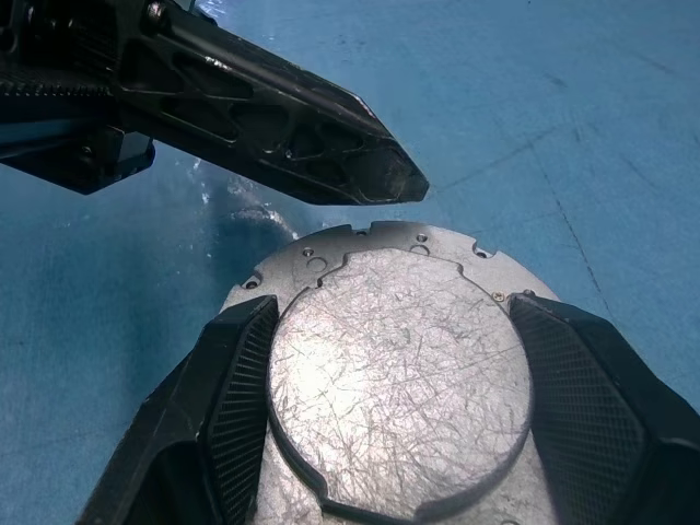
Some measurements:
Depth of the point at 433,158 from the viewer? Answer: about 19.4 centimetres
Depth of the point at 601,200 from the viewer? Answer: about 18.4 centimetres
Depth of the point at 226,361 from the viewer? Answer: about 7.2 centimetres
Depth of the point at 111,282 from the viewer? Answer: about 15.1 centimetres
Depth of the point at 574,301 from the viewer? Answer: about 15.6 centimetres
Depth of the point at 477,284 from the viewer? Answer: about 10.5 centimetres
